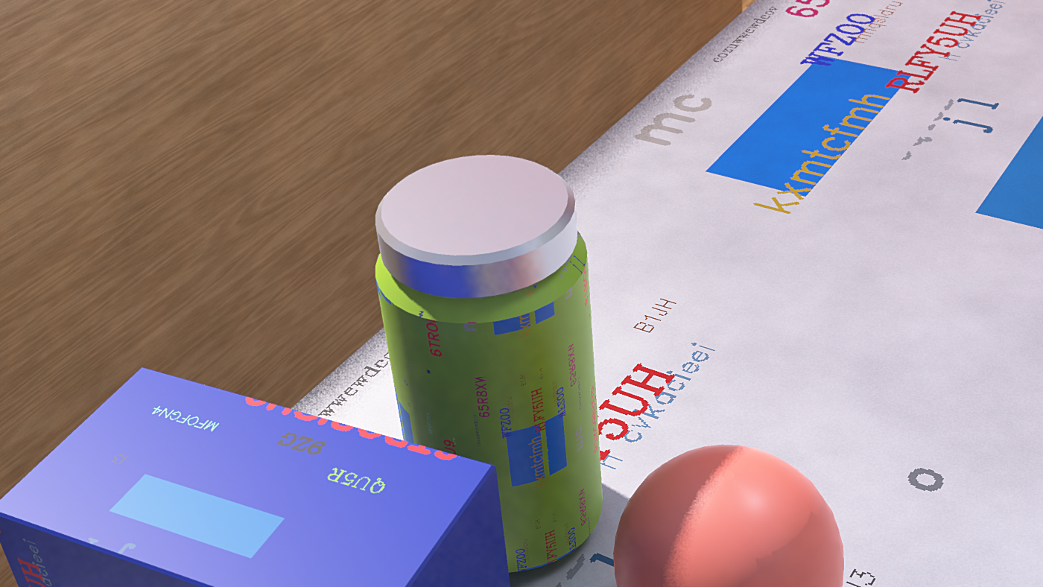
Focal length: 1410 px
Taking 200 centimetres as the threshold, is the point at (243, 261) beyond it from the camera? Write 1 for yes and 0 for no.
0

In this picture, how far from the camera is the point at (920, 232) in centimetres? Answer in a sentence.
The point at (920, 232) is at a depth of 60.0 centimetres.

Which is farther from the spot the photo was taken from, the point at (136, 465) or the point at (1024, 542)? Answer in a sentence.
Of the point at (136, 465) and the point at (1024, 542), the one sitting further away is the point at (1024, 542).

What's the distance to the jar at (497, 339) from the camera position in centimetres? Answer in a sentence.
From where the picture was taken, the jar at (497, 339) is about 39.8 centimetres away.

Could you check if the point at (388, 458) is closer to the camera than 95 centimetres? Write 1 for yes and 0 for no.
1

Depth estimate for the point at (697, 535), please. In centimetres, please. Answer in a sentence.
By my estimate, the point at (697, 535) is 38.4 centimetres from the camera.

What distance separates the jar at (497, 339) from the point at (388, 458) in centimetres? Answer in a sentence.
In the real scene, the jar at (497, 339) and the point at (388, 458) are separated by 4.6 centimetres, point to point.

The point at (997, 568) closer than 20 centimetres to the lens? Write 1 for yes and 0 for no.
0

